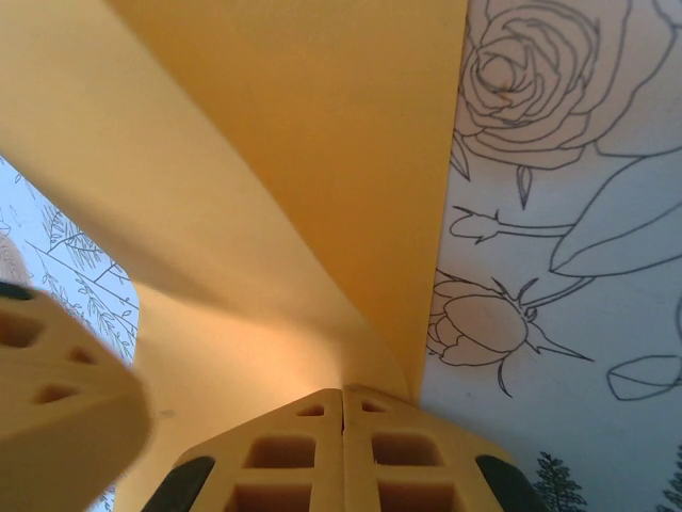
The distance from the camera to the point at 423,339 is 77 millimetres.
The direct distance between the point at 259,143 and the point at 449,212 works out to 41 millimetres.
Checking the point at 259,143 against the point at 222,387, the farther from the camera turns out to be the point at 222,387.
